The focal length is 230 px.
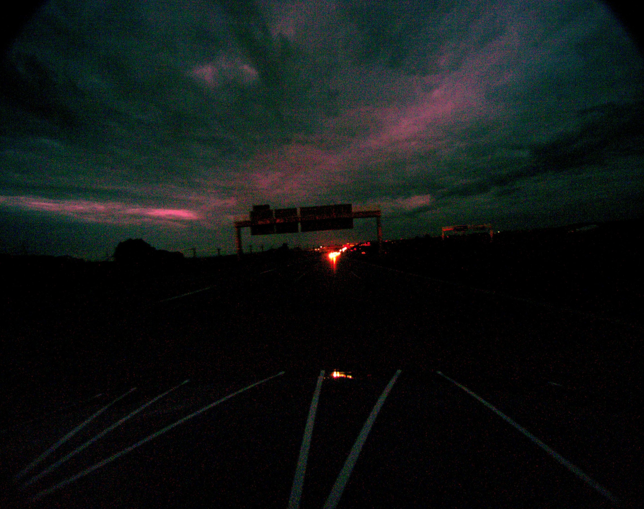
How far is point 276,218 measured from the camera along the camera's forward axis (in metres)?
38.4

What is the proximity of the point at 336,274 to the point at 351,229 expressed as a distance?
72.0 ft

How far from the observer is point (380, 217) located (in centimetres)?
3725

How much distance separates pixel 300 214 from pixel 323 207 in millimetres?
5215

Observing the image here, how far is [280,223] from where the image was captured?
3914cm

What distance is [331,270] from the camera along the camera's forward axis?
22.3 meters

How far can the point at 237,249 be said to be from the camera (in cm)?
3899

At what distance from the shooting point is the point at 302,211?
39222 mm

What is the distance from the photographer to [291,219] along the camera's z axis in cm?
3819

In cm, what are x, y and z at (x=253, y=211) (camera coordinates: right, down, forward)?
(-1234, -800, 3984)

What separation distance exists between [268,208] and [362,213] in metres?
16.4

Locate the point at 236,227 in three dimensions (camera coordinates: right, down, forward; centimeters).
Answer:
(-1489, -515, 3891)

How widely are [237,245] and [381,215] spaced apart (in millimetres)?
24902

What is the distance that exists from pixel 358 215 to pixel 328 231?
7323mm

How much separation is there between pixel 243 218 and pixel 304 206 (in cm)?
1107

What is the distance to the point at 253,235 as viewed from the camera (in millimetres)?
40157

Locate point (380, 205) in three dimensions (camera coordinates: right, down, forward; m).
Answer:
(9.37, -8.41, 37.01)

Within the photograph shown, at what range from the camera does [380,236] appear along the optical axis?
122 feet
